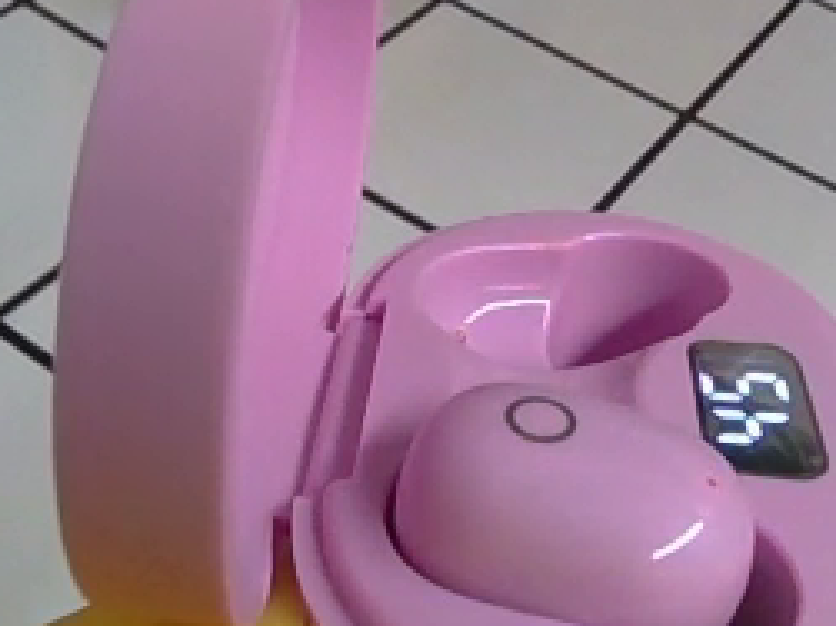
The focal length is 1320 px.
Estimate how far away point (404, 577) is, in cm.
7.4
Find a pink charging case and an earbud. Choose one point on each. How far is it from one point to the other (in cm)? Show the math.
Pink charging case: pixel (188, 357), depth ≈ 6.0 cm
Earbud: pixel (571, 507), depth ≈ 7.2 cm
Difference in the image plane ≈ 2.0 cm
Depth difference = 7.2 − 6.0 = 1.2 cm
Distance = √(difference in the image plane² + depth difference²) = √(2.0² + 1.2²) = 2.3 cm
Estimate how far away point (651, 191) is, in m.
0.410
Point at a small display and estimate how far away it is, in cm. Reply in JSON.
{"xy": [751, 387], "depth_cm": 9.4}
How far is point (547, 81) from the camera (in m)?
0.445
